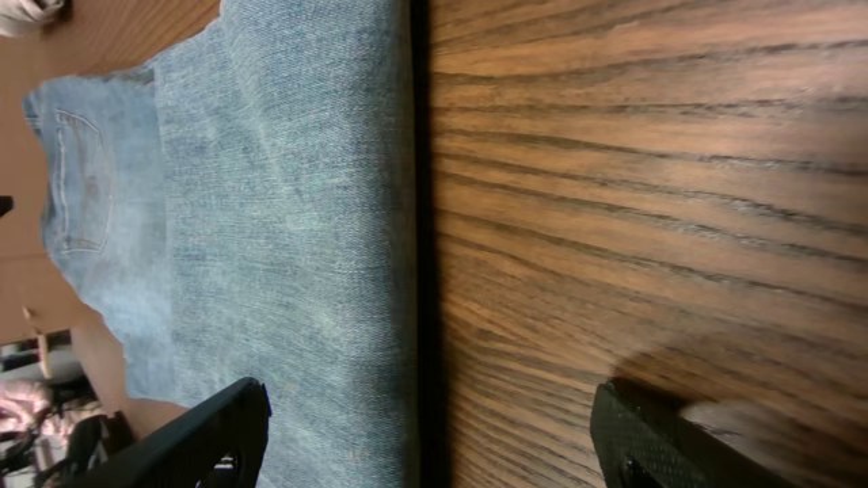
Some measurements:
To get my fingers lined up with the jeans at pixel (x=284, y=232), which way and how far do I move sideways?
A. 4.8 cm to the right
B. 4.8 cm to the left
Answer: B
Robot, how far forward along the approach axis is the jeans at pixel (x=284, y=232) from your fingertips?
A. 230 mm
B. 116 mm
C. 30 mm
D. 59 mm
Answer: D
